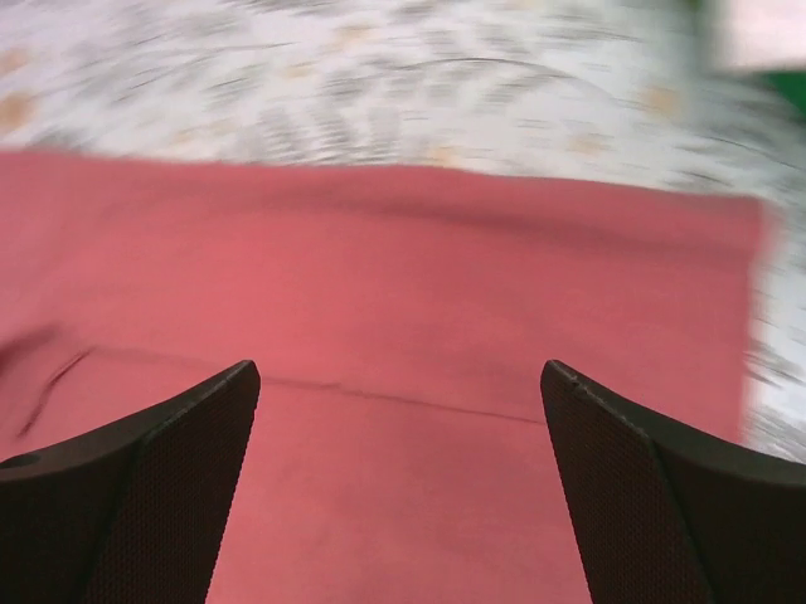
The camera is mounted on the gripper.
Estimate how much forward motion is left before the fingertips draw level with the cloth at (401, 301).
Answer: 9.9 cm
